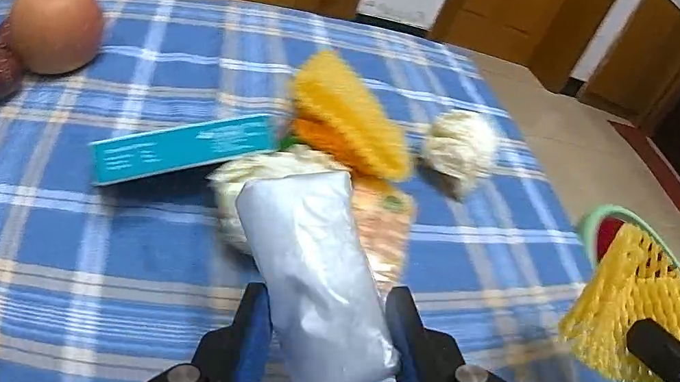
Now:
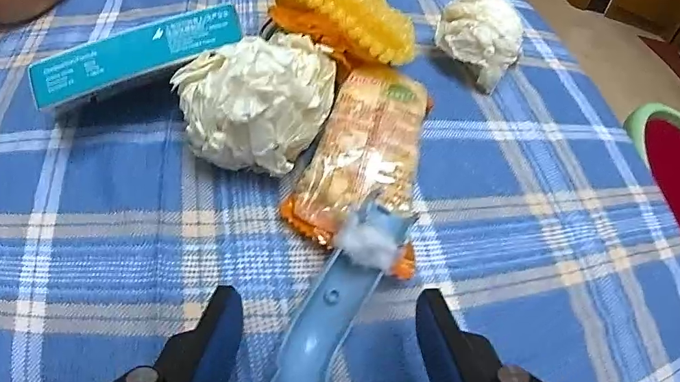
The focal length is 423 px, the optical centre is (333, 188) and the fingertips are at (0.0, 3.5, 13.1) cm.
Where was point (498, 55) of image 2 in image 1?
[475, 171]
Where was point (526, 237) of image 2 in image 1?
[482, 325]
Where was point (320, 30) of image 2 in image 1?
[334, 146]
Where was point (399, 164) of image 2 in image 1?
[392, 266]
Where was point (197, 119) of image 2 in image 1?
[236, 216]
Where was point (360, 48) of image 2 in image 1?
[364, 164]
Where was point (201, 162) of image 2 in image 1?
[229, 247]
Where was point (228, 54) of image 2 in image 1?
[264, 164]
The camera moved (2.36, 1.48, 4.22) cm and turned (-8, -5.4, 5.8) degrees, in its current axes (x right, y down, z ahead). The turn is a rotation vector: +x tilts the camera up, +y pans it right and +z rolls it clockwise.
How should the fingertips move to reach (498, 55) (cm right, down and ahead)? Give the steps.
Same point in image 1: (475, 171)
Lens distortion: too large to triangulate
Depth ≈ 21.1 cm
Right of the camera ≈ 9.0 cm
Down from the camera ≈ -7.3 cm
From the fingertips = (right, down, depth) - fingertips = (9.0, -7.3, 21.1) - (0.0, 3.5, 13.1) = (9.0, -10.8, 8.0) cm
Between the fingers? no
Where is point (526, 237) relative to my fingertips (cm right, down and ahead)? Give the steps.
Same point in image 1: (482, 325)
Lens distortion: too large to triangulate
Depth ≈ 17.2 cm
Right of the camera ≈ 8.5 cm
Down from the camera ≈ 2.2 cm
From the fingertips = (right, down, depth) - fingertips = (8.5, 2.2, 17.2) - (0.0, 3.5, 13.1) = (8.5, -1.3, 4.1) cm
Between the fingers? no
